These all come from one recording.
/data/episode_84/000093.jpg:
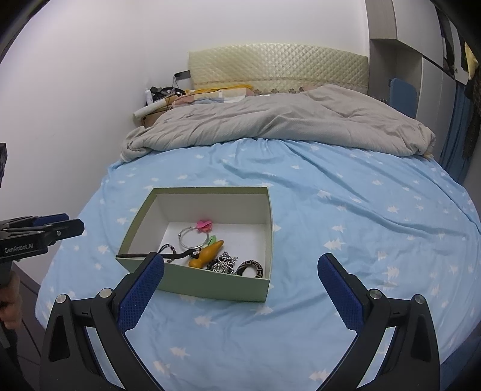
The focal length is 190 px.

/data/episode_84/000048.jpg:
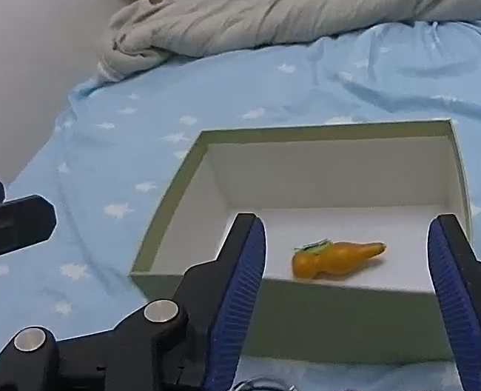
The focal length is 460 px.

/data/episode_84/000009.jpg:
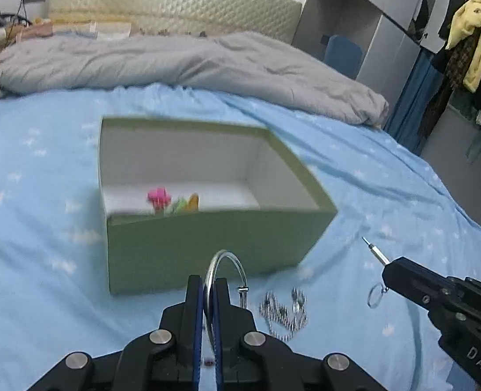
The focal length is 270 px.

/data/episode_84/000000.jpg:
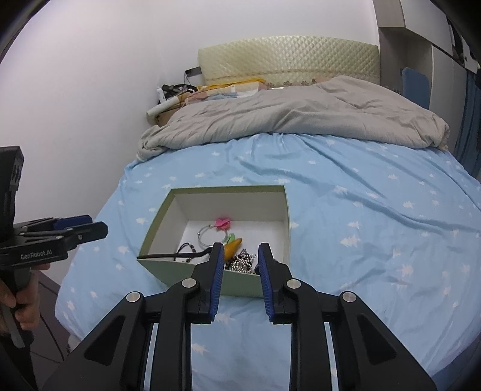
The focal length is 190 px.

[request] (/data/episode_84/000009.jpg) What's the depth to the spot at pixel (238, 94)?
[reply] About 79.9cm
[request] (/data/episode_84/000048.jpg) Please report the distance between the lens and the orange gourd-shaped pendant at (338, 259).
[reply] About 40.1cm
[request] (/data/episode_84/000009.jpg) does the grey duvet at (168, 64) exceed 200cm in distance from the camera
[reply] Nope
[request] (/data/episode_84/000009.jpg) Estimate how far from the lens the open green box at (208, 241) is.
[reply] About 23.8cm
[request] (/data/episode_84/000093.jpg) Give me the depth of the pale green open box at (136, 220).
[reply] About 30.6cm
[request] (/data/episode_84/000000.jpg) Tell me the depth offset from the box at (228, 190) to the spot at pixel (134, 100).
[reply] About 84.5cm
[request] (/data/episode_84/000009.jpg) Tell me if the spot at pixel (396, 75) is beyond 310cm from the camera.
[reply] Nope
